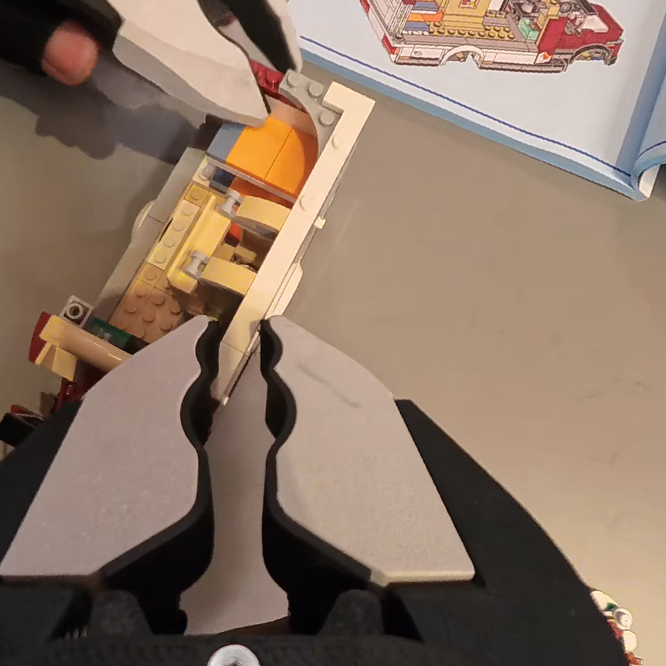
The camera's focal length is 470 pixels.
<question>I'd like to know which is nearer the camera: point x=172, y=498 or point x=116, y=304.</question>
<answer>point x=172, y=498</answer>
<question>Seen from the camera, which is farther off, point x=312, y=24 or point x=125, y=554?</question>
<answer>point x=312, y=24</answer>
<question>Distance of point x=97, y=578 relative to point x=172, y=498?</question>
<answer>16mm</answer>
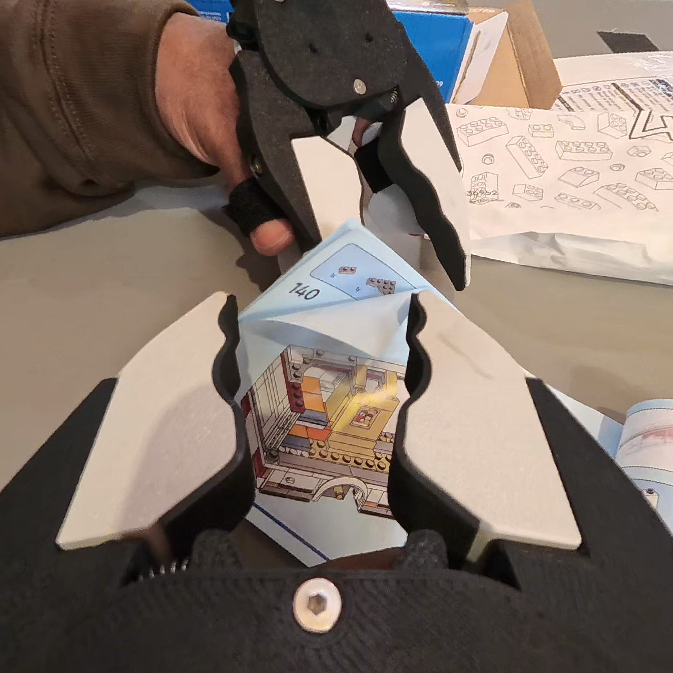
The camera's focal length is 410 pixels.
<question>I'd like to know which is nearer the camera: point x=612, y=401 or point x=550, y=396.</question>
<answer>point x=550, y=396</answer>
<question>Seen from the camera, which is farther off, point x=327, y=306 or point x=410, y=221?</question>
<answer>point x=410, y=221</answer>
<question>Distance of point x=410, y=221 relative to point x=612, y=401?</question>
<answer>134mm</answer>
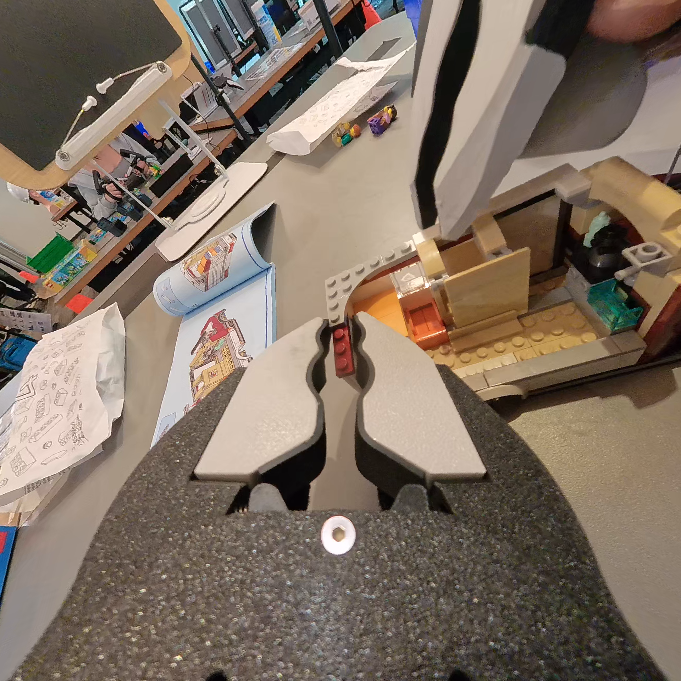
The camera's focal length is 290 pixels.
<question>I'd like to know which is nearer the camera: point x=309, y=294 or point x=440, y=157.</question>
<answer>point x=440, y=157</answer>
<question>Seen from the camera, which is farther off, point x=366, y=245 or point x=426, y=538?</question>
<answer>point x=366, y=245</answer>
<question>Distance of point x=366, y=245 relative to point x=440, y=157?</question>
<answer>137mm</answer>
